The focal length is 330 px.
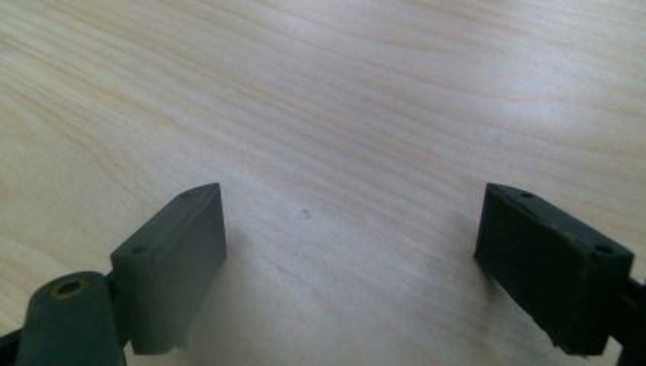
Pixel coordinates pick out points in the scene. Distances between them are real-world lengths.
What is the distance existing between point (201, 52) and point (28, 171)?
79mm

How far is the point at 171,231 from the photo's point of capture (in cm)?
6.0

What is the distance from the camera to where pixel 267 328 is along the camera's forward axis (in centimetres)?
9.1

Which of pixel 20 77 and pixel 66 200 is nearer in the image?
pixel 66 200

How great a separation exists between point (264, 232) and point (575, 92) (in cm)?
13.5

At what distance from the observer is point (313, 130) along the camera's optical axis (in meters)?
0.124

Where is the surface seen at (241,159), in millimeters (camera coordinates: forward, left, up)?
(118, 29, 8)

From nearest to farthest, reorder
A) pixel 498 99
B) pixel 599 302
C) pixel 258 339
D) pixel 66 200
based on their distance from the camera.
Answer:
1. pixel 599 302
2. pixel 258 339
3. pixel 66 200
4. pixel 498 99

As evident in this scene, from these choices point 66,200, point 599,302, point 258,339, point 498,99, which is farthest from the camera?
point 498,99

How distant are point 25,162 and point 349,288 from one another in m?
0.122

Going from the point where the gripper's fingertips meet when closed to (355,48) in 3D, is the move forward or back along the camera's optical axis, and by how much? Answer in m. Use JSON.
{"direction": "forward", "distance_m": 0.034}

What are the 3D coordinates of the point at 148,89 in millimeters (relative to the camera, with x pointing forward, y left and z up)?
(135, 71, 38)

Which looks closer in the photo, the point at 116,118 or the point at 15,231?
the point at 15,231

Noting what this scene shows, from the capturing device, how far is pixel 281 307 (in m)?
0.094

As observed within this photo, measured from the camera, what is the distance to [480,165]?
0.116 metres

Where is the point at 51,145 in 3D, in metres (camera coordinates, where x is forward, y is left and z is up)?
(0.121, 0.100, 0.014)

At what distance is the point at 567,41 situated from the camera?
14.8 centimetres

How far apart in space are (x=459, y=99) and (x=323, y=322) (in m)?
0.098

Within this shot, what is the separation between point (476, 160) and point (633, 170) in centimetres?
5.5

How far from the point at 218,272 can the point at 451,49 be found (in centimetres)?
13.2

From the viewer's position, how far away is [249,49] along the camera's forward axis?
0.146 meters

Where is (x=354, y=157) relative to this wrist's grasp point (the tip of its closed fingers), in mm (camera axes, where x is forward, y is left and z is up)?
(6, -3, 17)

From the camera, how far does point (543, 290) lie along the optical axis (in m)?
0.070

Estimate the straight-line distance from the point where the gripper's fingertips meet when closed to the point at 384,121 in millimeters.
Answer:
38

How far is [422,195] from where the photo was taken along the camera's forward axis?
11.1 cm

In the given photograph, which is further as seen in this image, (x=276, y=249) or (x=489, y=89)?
(x=489, y=89)

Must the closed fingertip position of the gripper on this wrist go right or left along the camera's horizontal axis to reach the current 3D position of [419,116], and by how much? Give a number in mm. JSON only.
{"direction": "right", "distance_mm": 29}
